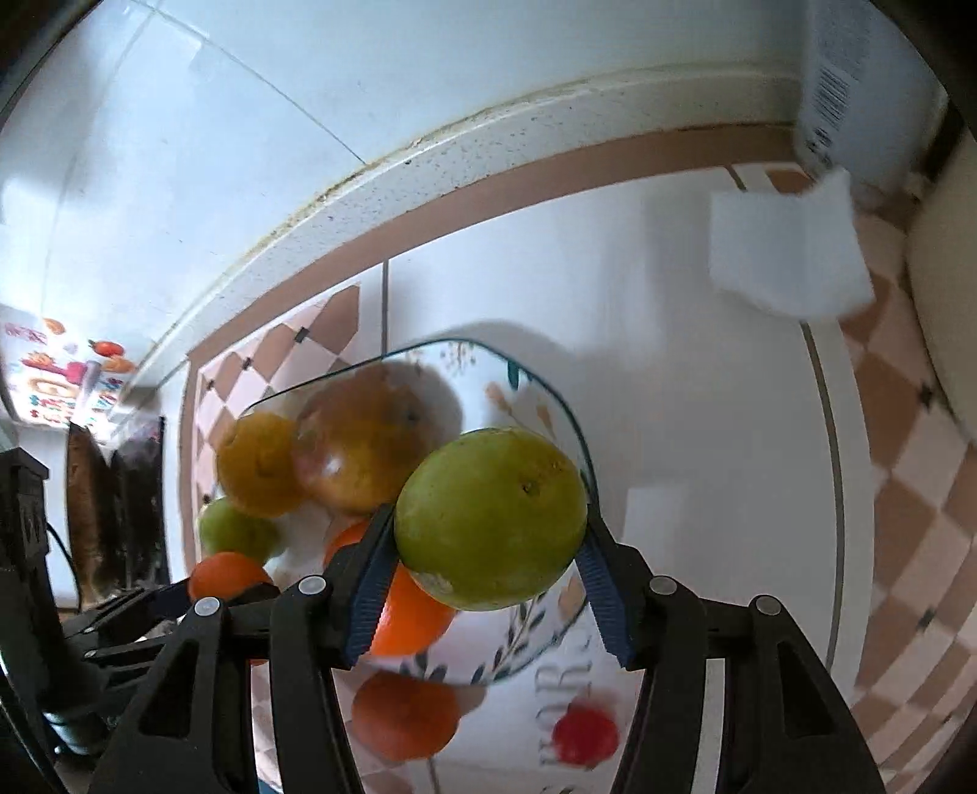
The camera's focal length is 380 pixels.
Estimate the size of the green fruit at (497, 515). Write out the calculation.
Real span ≈ 5.4 cm
Endpoints: (407, 567), (576, 470)
Span in pixels = √((576 − 407)² + (567 − 470)²) = 195 px
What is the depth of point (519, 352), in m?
0.186
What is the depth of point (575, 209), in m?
0.184
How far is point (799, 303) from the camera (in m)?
0.122
